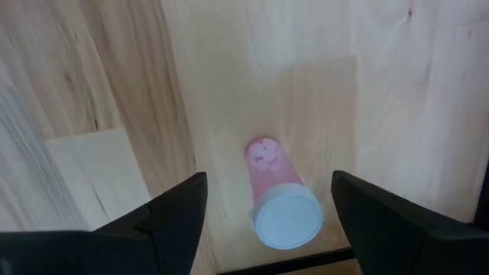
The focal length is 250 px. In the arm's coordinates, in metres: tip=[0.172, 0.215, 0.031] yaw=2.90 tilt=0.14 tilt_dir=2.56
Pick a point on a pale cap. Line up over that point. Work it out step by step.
Pale cap: pixel (288, 221)
Spot straight below the gripper: (269, 182)
Offset right in the image ≈ 0.002 m
Offset up in the image ≈ 0.000 m
Image right, in the arm's axes = (cos(yaw), sin(yaw)) = (cos(2.90), sin(2.90)) = (-0.971, 0.239)
Image up, in the arm's axes = (-sin(yaw), cos(yaw)) = (-0.239, -0.971)
Move = offset right × image right + offset up × image up = 0.002 × (-0.971, 0.239) + 0.000 × (-0.239, -0.971) = (-0.002, 0.000) m
Target = tip + move = (0.172, 0.215) + (-0.002, 0.000) = (0.170, 0.215) m
Length of the move = √((-0.002)² + 0.000²) = 0.002 m
Lined up to begin with (within 0.02 m)? 0.002 < 0.02, so yes
